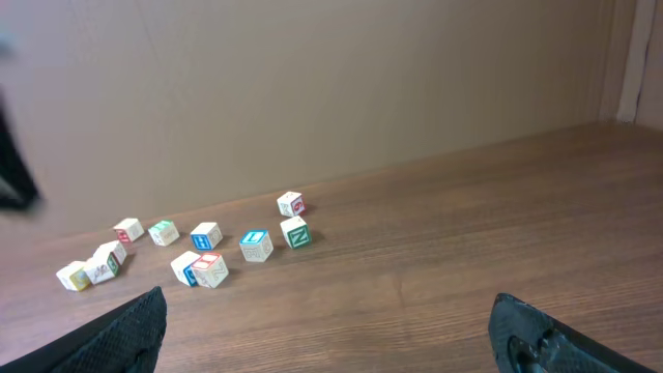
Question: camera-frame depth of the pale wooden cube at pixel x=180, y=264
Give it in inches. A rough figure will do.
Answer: 17 inches

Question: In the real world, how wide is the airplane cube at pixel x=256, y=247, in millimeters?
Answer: 39 millimeters

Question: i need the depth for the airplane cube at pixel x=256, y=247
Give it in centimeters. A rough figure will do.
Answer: 44 centimeters

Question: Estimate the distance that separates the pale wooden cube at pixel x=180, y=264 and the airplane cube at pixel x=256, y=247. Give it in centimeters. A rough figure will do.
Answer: 10 centimeters

